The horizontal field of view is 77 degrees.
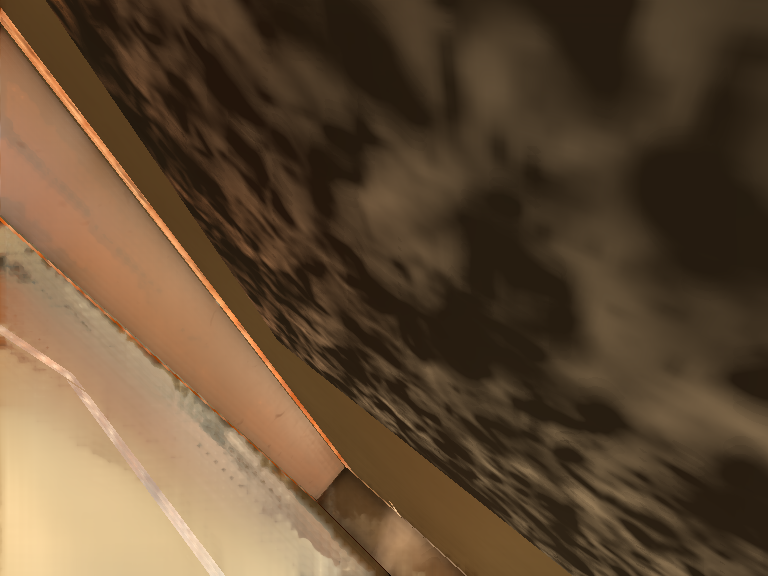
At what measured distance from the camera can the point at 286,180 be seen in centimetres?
24.0

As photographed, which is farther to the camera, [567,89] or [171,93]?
[171,93]

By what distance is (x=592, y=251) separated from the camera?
0.13m

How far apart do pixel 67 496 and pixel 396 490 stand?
890mm

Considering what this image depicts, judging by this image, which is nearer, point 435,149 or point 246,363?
point 435,149

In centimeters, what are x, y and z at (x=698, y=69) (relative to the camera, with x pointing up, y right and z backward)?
(3.8, 5.4, -8.4)

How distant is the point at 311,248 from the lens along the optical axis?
0.28 metres

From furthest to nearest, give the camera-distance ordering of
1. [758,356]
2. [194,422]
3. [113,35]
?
1. [194,422]
2. [113,35]
3. [758,356]

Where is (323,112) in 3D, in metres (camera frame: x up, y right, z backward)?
(0.063, -0.022, -0.174)

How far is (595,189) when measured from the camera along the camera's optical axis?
11.6 centimetres

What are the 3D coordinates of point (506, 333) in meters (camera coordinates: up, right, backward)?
(-0.018, 0.050, -0.196)

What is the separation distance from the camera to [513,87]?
0.367 feet

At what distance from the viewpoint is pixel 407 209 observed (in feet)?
0.59

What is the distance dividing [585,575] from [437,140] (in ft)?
1.27

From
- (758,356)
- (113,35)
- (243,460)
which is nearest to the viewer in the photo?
(758,356)

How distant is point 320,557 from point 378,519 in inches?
42.72

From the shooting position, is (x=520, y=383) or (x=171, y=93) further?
(x=171, y=93)

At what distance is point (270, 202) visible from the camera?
27.8 centimetres

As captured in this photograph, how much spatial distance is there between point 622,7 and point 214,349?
806 mm

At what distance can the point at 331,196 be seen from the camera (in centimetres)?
21.8

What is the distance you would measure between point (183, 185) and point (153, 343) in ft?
1.31

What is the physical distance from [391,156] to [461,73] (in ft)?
0.16

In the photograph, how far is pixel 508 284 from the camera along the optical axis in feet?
0.56
